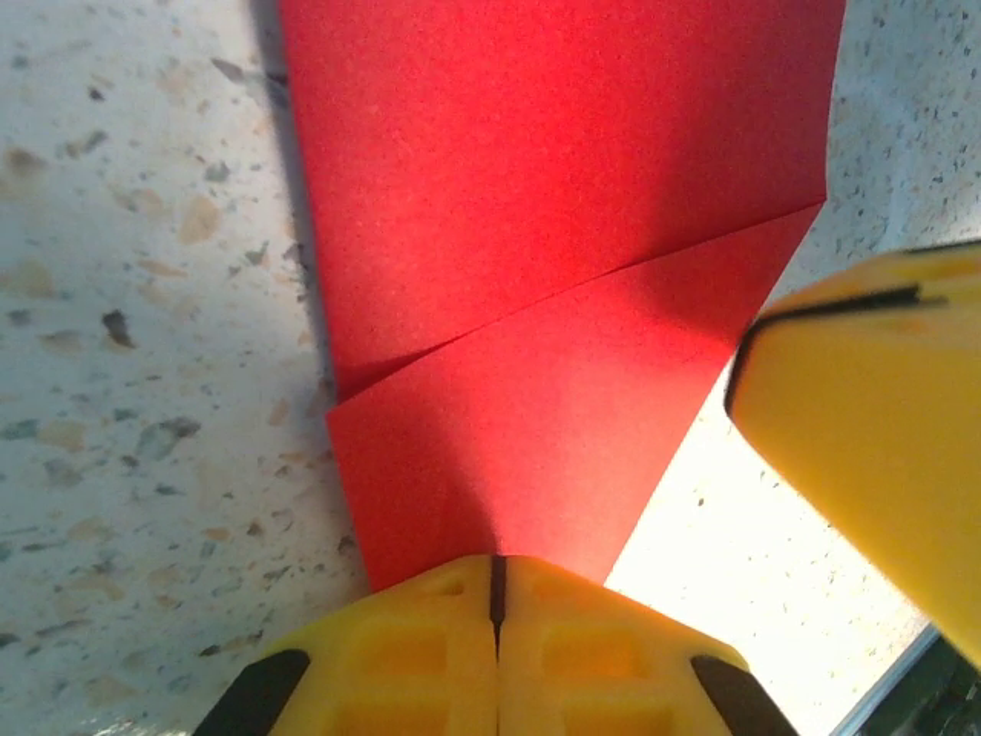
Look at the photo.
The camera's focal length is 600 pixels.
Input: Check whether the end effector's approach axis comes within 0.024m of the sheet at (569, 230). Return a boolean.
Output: False
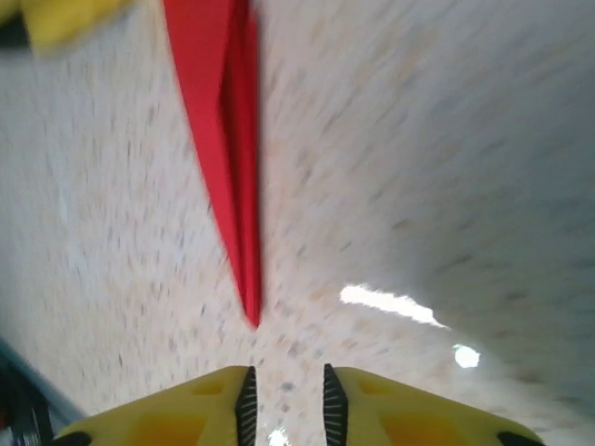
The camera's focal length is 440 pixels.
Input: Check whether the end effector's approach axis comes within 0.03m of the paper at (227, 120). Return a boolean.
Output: False
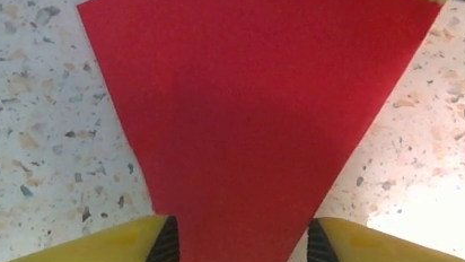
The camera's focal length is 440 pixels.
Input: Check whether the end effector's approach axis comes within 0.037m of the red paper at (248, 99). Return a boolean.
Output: True
